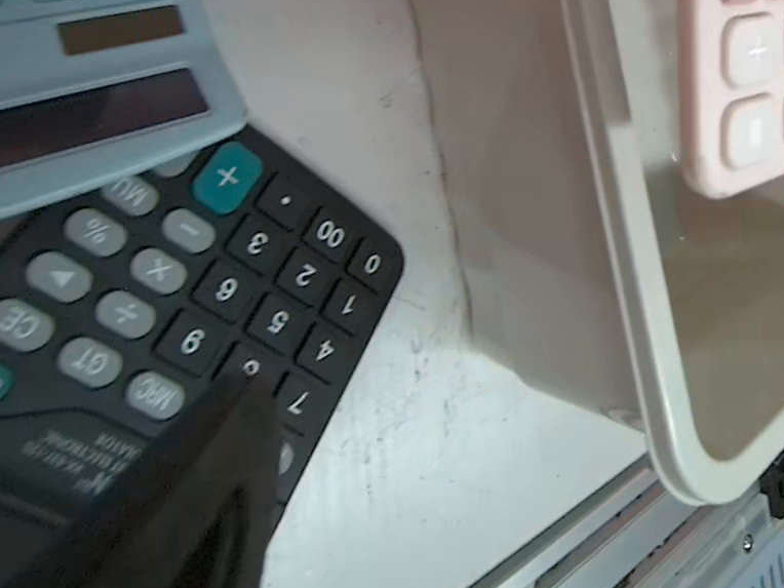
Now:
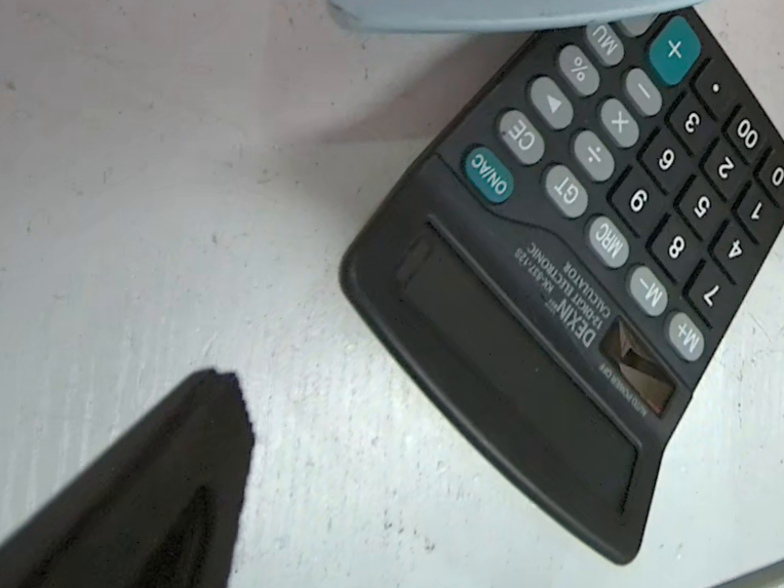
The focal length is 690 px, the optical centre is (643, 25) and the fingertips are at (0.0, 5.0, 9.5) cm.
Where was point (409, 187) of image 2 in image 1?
out of view
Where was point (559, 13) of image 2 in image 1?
[38, 194]
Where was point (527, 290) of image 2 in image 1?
[45, 481]
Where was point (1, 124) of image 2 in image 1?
out of view
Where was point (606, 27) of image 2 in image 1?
[130, 179]
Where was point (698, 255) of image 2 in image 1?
[279, 369]
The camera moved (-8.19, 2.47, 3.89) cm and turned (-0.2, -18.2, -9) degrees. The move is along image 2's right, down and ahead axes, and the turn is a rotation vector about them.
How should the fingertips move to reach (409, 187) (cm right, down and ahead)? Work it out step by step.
Match in image 1: out of view, so can't triangulate
Depth ~ 18.5 cm
Right of the camera ~ -6.3 cm
Down from the camera ~ 4.1 cm
From the fingertips = (right, down, depth) - fingertips = (-6.3, 4.1, 18.5) - (0.0, 5.0, 9.5) = (-6.3, -0.9, 9.0) cm
If I closed now, would that point be between the fingertips? no
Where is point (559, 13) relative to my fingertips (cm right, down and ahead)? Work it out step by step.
Match in image 1: (38, 194)
Lens distortion: small
Corrected for the turn = (38, 194) rotated by (0.2, 18.2, 9) degrees = (335, 97)
Parallax in x = 335 - 559 = -224 px
Pixels from centre = 335 - 643 = -308 px
Depth = (focal length * move right - pixels from centre * move ahead) / parallax = (690 * (-8.19) - (-308) * 3.89) / (-224) = (-5651.1 - (-1198.12)) / (-224) = -4452.98 / (-224) = 19.9 cm
Right of the camera = (x - centre x) * depth / focal length = (559 - 643) * 19.9 / 690 = -2.4 cm
Down from the camera = (y - centre y) * depth / focal length = (13 - 25) * 19.9 / 690 = -0.3 cm
From the fingertips = (right, down, depth) - fingertips = (-2.4, -0.3, 19.9) - (0.0, 5.0, 9.5) = (-2.4, -5.3, 10.4) cm
If I closed now, would that point be between the fingertips? no
